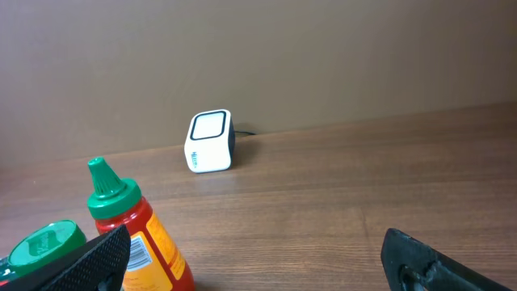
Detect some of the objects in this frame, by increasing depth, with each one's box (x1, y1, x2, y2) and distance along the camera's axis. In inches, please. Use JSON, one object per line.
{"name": "red sauce bottle", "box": [87, 158, 195, 291], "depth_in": 9.0}
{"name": "green-lidded jar", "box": [8, 220, 86, 276], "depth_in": 11.2}
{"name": "white cube device", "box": [184, 109, 235, 173], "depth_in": 19.9}

